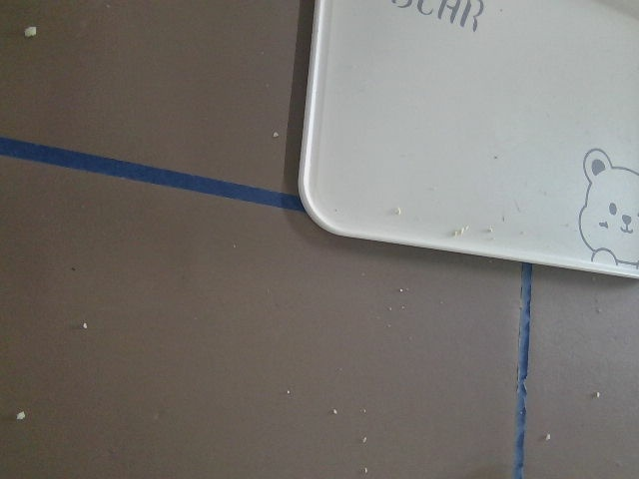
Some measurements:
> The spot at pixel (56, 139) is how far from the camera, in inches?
Depth: 10.1 inches.
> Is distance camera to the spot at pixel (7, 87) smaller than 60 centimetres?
yes
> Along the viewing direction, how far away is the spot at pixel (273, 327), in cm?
Depth: 29.0 centimetres.
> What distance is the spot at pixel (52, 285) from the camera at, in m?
That's 0.249 metres.
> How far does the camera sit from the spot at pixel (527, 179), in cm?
Looks like 37.4 centimetres.
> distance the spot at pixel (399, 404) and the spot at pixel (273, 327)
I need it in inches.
Just about 4.1 inches.
